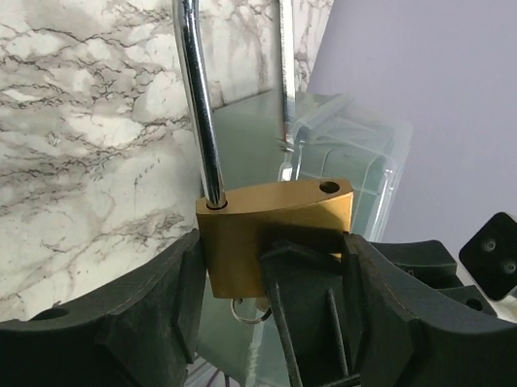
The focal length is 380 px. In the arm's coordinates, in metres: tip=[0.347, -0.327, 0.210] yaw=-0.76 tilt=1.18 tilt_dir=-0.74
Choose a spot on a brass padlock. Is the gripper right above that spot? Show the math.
Brass padlock: at (241, 221)
Where the gripper would land: (274, 240)
Gap right in the picture ≈ -0.007 m
Gap up in the picture ≈ 0.018 m
Picture right, in the arm's axes = (cos(yaw), sin(yaw)) = (cos(-0.76), sin(-0.76)) = (0.725, -0.689)
Picture up, in the arm's axes = (-sin(yaw), cos(yaw)) = (0.689, 0.725)
Move = gap right · picture right + gap up · picture up = -0.007 · (0.725, -0.689) + 0.018 · (0.689, 0.725) = (0.007, 0.018) m
Goal = tip + move = (0.347, -0.327) + (0.007, 0.018) = (0.354, -0.309) m
Distance to move = √(0.007² + 0.018²) = 0.019 m
Lined up (within 0.02 m)? 0.019 < 0.02, so yes
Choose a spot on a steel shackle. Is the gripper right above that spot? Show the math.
Steel shackle: at (194, 58)
Where the gripper would land: (274, 240)
Gap right in the picture ≈ 0.006 m, after correcting for the viewing angle (in raw pixels, the point is left of the landing spot)
Gap up in the picture ≈ 0.069 m
Picture right, in the arm's axes = (cos(yaw), sin(yaw)) = (cos(-0.76), sin(-0.76)) = (0.725, -0.689)
Picture up, in the arm's axes = (-sin(yaw), cos(yaw)) = (0.689, 0.725)
Move = gap right · picture right + gap up · picture up = 0.006 · (0.725, -0.689) + 0.069 · (0.689, 0.725) = (0.052, 0.046) m
Goal = tip + move = (0.347, -0.327) + (0.052, 0.046) = (0.399, -0.281) m
Distance to move = √(0.052² + 0.046²) = 0.069 m
Lined up (within 0.02 m)? 0.069 ≥ 0.02, so no
